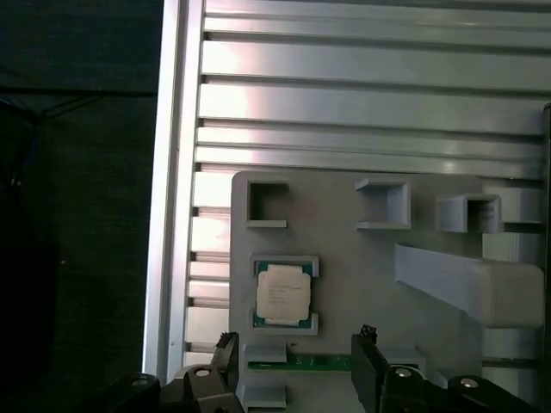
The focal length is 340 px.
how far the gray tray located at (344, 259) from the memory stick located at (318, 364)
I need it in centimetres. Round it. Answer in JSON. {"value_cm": 9}
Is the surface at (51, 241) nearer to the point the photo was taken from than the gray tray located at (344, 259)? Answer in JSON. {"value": false}
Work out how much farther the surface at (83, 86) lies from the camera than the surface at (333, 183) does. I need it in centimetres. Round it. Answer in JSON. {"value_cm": 87}
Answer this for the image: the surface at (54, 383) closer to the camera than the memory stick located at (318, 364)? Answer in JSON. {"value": false}
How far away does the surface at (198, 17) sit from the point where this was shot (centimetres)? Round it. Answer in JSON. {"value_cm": 31}
